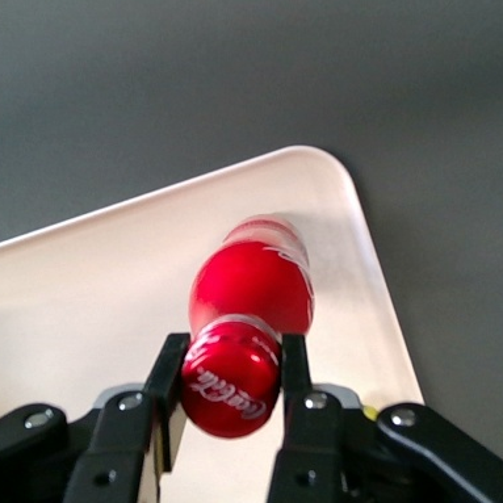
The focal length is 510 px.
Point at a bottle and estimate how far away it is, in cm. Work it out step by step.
Position in the image: (250, 292)
Edge pixels: (190, 320), (306, 332)
Apparent span = √((306 - 190)² + (332 - 320)²) = 117 px
Actual span ≈ 4.1 cm
Distance from the camera = focal length × actual span / apparent span = 510 × 4.1 / 117 = 17.9 cm
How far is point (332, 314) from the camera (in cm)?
31.5
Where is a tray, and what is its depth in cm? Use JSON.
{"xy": [58, 313], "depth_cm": 32.6}
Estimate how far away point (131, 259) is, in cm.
32.3
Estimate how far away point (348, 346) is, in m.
0.314
